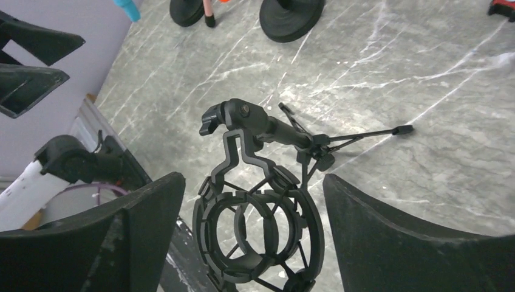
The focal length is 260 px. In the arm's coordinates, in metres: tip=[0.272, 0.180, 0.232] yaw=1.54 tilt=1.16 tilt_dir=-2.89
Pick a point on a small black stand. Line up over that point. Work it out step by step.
Small black stand: at (288, 16)
Spot straight below the gripper: (266, 179)
Offset right in the picture ≈ -0.072 m (measured in the arm's xy plane; from this camera angle, the point appears right of the landing spot)
Offset up in the picture ≈ 0.265 m
Picture right, in the arm's axes = (cos(yaw), sin(yaw)) = (cos(1.54), sin(1.54)) = (0.031, 1.000)
Picture up, in the arm's axes = (-sin(yaw), cos(yaw)) = (-1.000, 0.031)
Move = offset right × picture right + offset up × picture up = -0.072 × (0.031, 1.000) + 0.265 × (-1.000, 0.031) = (-0.267, -0.064) m
Target = tip + move = (0.272, 0.180) + (-0.267, -0.064) = (0.005, 0.116) m
Length of the move = √((-0.267)² + (-0.064)²) = 0.275 m
Lined up before moving (within 0.02 m)? 0.275 ≥ 0.02, so no
